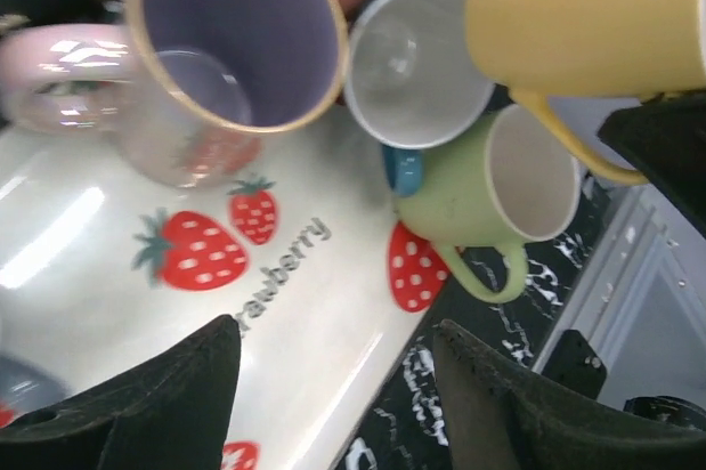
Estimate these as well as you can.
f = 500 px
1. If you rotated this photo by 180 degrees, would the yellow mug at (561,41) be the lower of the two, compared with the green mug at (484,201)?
yes
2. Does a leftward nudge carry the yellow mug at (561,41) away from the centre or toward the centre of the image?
toward the centre
